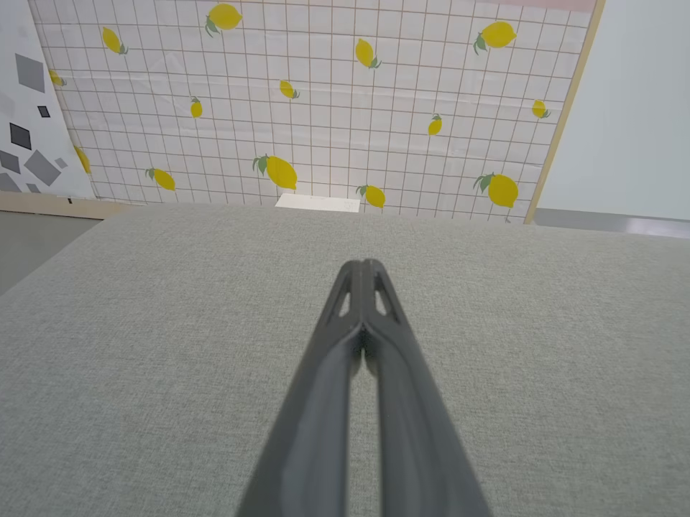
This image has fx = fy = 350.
> I want the depth gap: how far behind the surface at (x=67, y=272) is the surface at (x=520, y=187)? Report lengths in mm.
566mm.
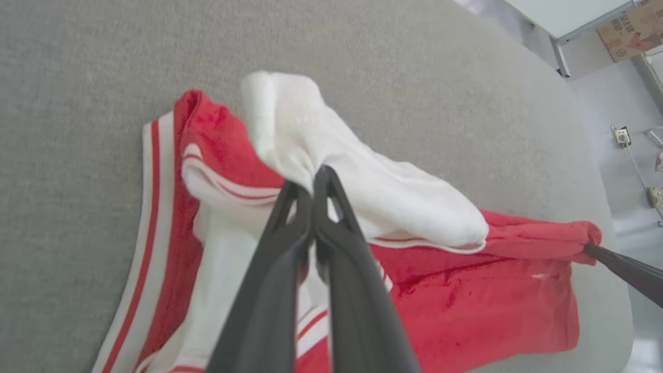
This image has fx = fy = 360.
> I want the depth gap: how far behind the surface at (x=181, y=21) is the surface at (x=411, y=85)? Report lengths in mm.
127mm.
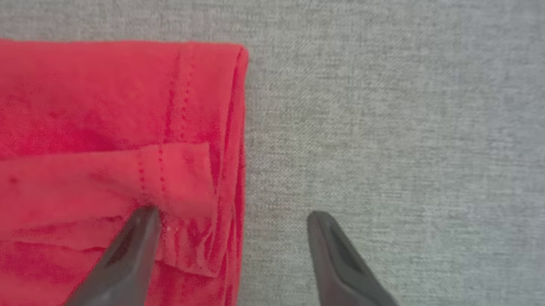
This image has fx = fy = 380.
> I want the depth gap: how far behind the red hem @ (x=195, y=162) is the surface at (x=416, y=30)? Report lengths in mm.
30mm.
